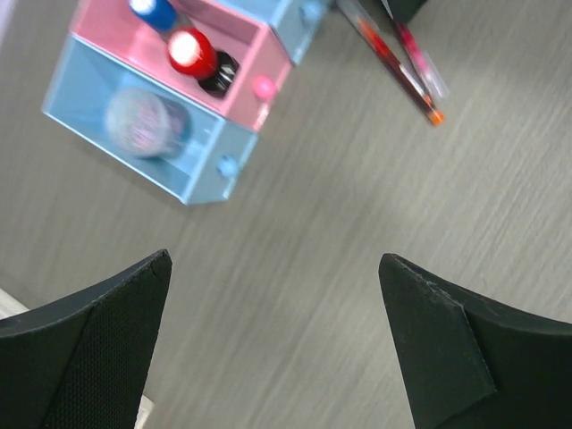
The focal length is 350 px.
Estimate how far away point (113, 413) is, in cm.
9.7
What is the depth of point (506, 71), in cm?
28.6
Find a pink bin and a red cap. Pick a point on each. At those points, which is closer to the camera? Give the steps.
Pink bin: at (105, 24), depth ≈ 32.5 cm
Red cap: at (191, 53), depth ≈ 26.7 cm
Depths: 26.7 < 32.5
Answer: red cap
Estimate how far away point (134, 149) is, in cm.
30.9
